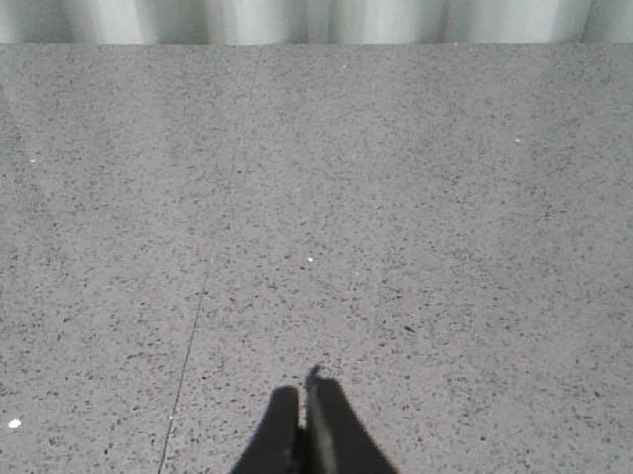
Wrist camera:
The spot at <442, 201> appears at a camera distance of 18.1 in.
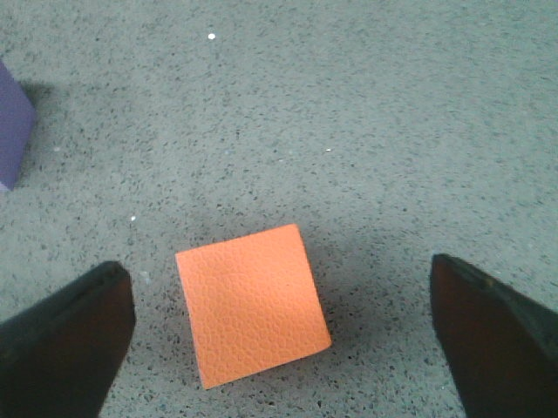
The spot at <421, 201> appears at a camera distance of 11.5 in.
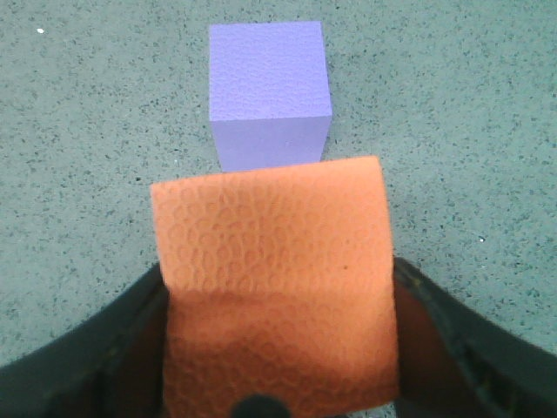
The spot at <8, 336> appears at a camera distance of 8.8 in.
